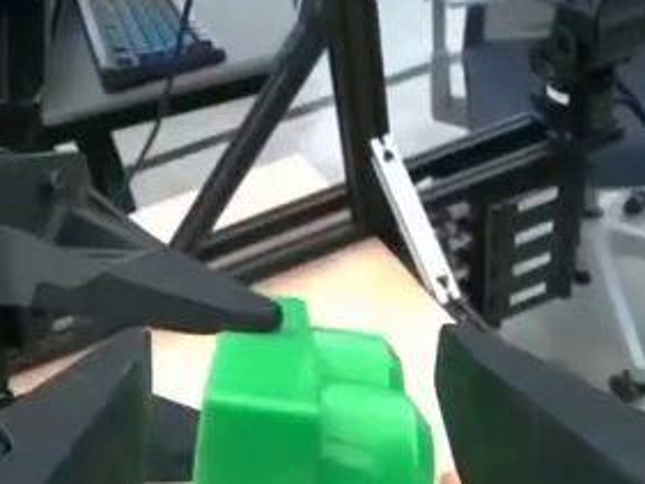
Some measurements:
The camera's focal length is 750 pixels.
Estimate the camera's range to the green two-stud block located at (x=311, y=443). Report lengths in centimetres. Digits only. 12.7
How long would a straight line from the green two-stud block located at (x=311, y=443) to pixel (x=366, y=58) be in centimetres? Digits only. 51.7
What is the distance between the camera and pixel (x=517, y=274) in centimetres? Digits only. 82.8
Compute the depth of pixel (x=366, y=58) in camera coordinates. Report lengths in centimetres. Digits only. 60.9
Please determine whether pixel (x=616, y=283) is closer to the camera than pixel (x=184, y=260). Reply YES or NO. NO
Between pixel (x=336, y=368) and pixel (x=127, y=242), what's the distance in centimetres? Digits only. 5.9
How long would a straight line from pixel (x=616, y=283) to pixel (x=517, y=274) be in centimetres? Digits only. 91.8
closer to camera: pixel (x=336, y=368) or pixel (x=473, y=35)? pixel (x=336, y=368)
